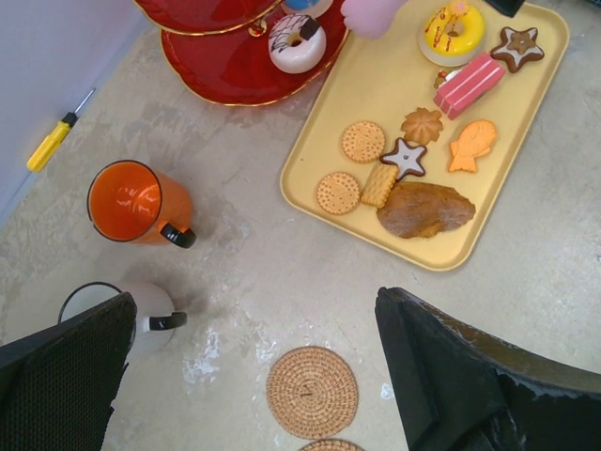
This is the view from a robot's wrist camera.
Operator: If the star @ (x=402, y=157) were knocked directly away from the white mug @ (x=159, y=319), would it slide toward the left or right edge of the picture?
[A] right
[B] left
Robot: A
Operator: If the image were rotated 90 degrees counterclockwise, would the star @ (x=402, y=157) be below or above the white mug @ (x=159, y=319)?
[A] below
[B] above
Robot: B
Operator: If y coordinates were measured upward from the bottom edge of the photo, which of the orange mug @ (x=137, y=201) or the white mug @ (x=159, y=319) would have the smaller y?
[A] the white mug
[B] the orange mug
Robot: A
Operator: Reading the photo left to right like a line of English text, do you come to the orange mug @ (x=137, y=201) after or before the photo's centre?
[A] after
[B] before
Robot: B
